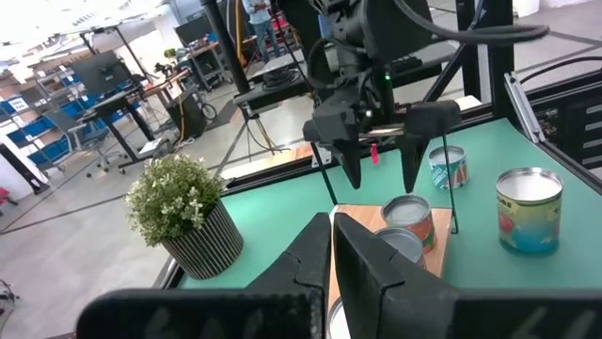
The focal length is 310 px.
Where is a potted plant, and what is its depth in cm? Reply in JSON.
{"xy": [179, 216], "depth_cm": 50.4}
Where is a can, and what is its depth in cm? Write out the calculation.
Position in the image: (530, 185)
Endpoints: (529, 168), (529, 251)
Apparent size = 251 - 168 = 83 px
Real size ≈ 10.7 cm
Depth = focal length * real size / apparent size = 310 * 10.7 / 83 = 40.0 cm
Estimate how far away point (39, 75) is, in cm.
447.4
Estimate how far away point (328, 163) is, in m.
0.760
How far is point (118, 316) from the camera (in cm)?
3.6
